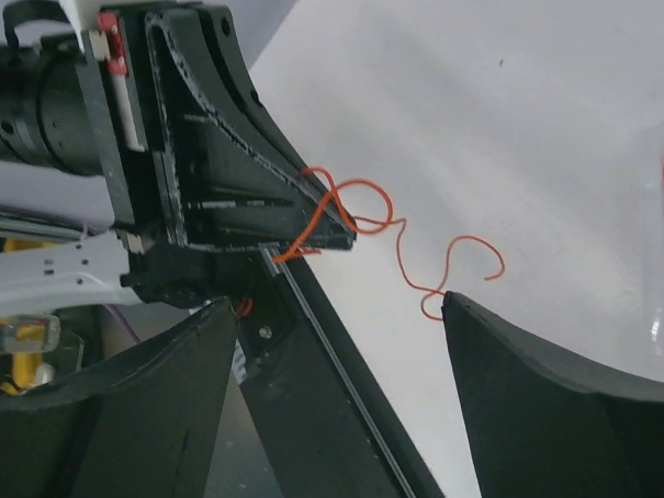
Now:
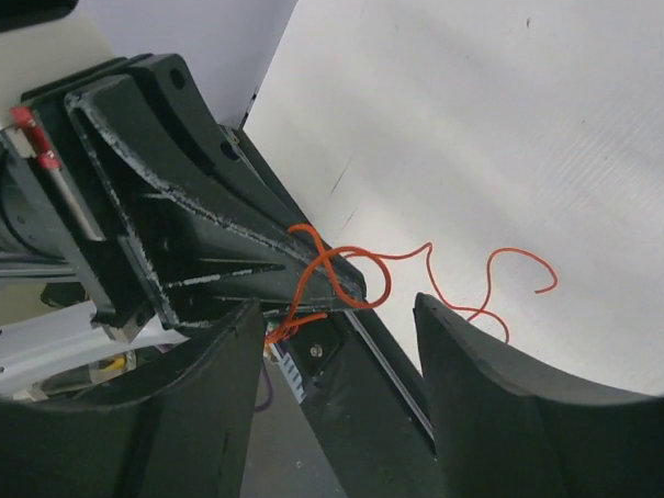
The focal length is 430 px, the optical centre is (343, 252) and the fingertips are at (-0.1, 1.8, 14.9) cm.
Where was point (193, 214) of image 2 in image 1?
[229, 140]
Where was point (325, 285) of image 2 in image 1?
[325, 224]
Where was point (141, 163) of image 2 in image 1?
[196, 85]
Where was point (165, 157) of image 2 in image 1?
[214, 86]
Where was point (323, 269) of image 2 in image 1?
[327, 208]
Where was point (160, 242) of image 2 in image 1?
[188, 165]
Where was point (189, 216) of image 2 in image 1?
[220, 144]
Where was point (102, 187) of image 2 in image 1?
[156, 101]
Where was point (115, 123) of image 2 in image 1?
[183, 46]
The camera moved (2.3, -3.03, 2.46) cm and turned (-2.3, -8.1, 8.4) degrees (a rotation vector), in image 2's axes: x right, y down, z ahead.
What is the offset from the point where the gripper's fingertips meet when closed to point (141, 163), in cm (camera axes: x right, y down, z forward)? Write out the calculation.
Same point in image 1: (196, 85)
Lens distortion: small
Without the rotation = (196, 85) rotated by (2.3, 8.1, -8.4) degrees = (236, 91)
Shift in x = 236 − 141 = 95 px
Pixels from centre = 236 − 343 = -107 px
Depth = (focal length × move right − pixels from centre × move ahead) ÷ shift = (430 × 2.3 − (-107) × 2.46) ÷ 95 = (989 − (-263.22)) ÷ 95 = 1252.22 ÷ 95 = 13.2 cm
Right of the camera = (x − centre x) × depth ÷ focal length = (141 − 343) × 13.2 ÷ 430 = -6.2 cm
Down from the camera = (y − centre y) × depth ÷ focal length = (163 − 252) × 13.2 ÷ 430 = -2.7 cm
Offset = (right, down, depth) − fingertips = (-6.2, -2.7, 13.2) − (-0.1, 1.8, 14.9) = (-6.1, -4.5, -1.7) cm
Between the fingers? no
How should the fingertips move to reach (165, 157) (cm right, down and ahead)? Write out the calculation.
Same point in image 1: (214, 86)
Lens distortion: small
Without the rotation = (214, 86) rotated by (2.3, 8.1, -8.4) degrees = (253, 88)
Shift in x = 253 − 165 = 88 px
Pixels from centre = 253 − 343 = -90 px
Depth = (focal length × move right − pixels from centre × move ahead) ÷ shift = (430 × 2.3 − (-90) × 2.46) ÷ 88 = (989 − (-221.4)) ÷ 88 = 1210.4 ÷ 88 = 13.8 cm
Right of the camera = (x − centre x) × depth ÷ focal length = (165 − 343) × 13.8 ÷ 430 = -5.7 cm
Down from the camera = (y − centre y) × depth ÷ focal length = (157 − 252) × 13.8 ÷ 430 = -3.0 cm
Offset = (right, down, depth) − fingertips = (-5.7, -3.0, 13.8) − (-0.1, 1.8, 14.9) = (-5.6, -4.8, -1.1) cm
Between the fingers? no
